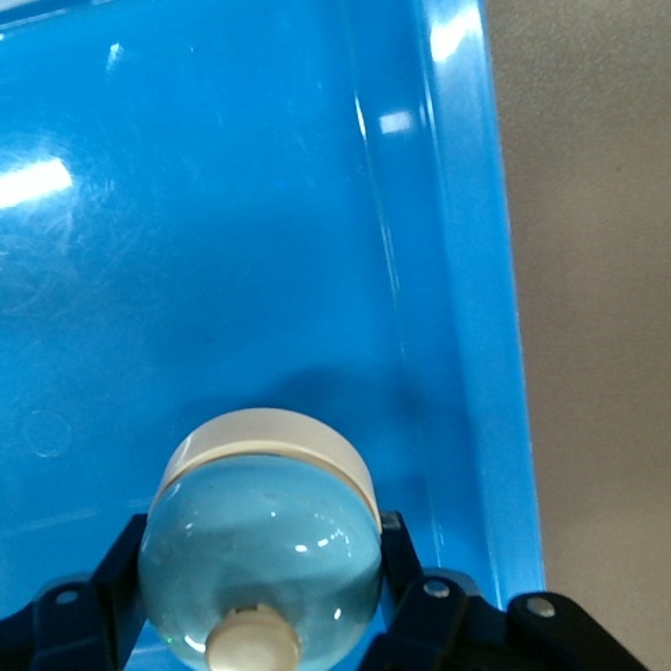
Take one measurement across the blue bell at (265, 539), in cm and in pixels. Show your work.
True span ~ 5.4 cm
Edge pixels: (143, 539), (380, 539)
Span in the image = 380 - 143 = 237 px
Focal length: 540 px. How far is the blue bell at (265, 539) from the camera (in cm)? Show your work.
Depth = focal length * true span / span in the image = 540 * 5.4 / 237 = 12.3 cm
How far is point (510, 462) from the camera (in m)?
0.136
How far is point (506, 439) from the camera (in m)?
0.134
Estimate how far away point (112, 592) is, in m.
0.118
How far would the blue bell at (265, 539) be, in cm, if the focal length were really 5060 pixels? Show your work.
Depth = focal length * true span / span in the image = 5060 * 5.4 / 237 = 115.3 cm
